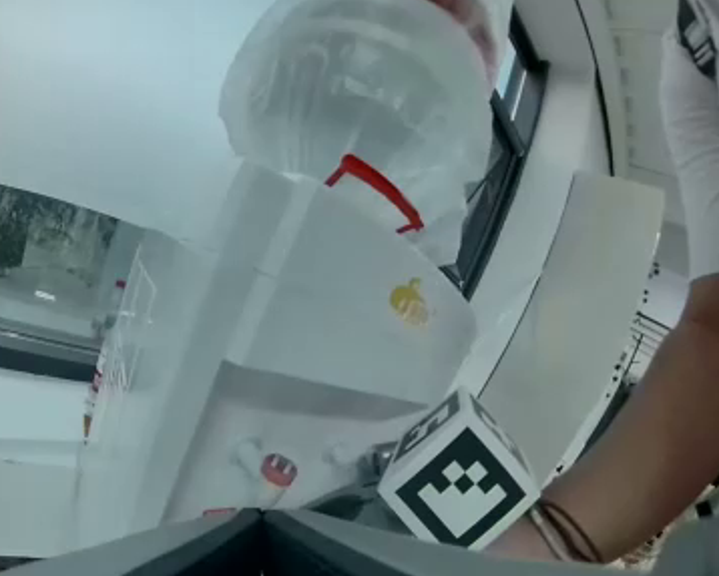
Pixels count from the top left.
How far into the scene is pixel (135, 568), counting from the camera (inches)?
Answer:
~1.4 inches
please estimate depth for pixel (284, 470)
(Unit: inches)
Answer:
~7.2 inches
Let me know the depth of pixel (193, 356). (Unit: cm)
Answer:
~13.9 centimeters
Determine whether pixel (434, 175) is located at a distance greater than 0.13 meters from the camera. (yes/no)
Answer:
yes
